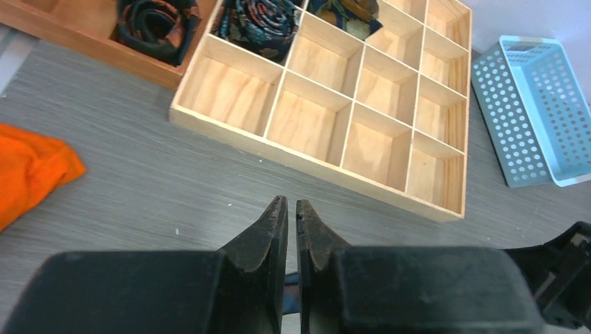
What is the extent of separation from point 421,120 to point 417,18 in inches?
7.75

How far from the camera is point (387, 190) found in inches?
16.51

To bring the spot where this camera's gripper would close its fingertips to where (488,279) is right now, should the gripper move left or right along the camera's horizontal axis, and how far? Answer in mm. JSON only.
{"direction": "right", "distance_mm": 23}

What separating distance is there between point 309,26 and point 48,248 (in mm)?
438

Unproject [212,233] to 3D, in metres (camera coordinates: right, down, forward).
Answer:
(-0.101, 0.079, 0.367)

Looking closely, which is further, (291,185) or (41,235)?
(291,185)

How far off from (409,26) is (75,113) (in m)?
0.541

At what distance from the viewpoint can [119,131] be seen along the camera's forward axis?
35.6cm

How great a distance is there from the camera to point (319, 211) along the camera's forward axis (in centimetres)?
42.6

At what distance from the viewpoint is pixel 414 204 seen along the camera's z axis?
0.446 metres

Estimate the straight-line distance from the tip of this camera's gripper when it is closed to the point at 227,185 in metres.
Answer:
0.253

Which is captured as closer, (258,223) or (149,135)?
(258,223)

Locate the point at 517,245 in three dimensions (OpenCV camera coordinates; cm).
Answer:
(41.3, 14.2, 55.3)

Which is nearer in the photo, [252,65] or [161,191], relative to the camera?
[161,191]

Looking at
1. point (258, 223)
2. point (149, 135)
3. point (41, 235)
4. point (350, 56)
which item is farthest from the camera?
point (350, 56)

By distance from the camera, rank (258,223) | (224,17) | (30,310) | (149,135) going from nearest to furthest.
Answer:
(30,310) < (258,223) < (149,135) < (224,17)

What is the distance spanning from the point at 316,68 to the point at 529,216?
507 mm

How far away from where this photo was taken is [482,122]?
0.606 meters

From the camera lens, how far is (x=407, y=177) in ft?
1.431

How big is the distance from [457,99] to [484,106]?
11.0cm

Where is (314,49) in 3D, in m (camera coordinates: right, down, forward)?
(0.032, -0.195, 0.488)

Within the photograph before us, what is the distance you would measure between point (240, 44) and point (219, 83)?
0.209 feet

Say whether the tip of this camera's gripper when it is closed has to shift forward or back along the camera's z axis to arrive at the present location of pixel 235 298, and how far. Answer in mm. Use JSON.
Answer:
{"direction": "back", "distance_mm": 104}

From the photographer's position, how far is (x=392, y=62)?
49.3cm

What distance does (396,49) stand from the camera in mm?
559

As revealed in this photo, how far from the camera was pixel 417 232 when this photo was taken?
0.479 metres

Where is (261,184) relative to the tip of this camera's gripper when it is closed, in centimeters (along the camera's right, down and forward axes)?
(-4.2, 0.4, 25.5)
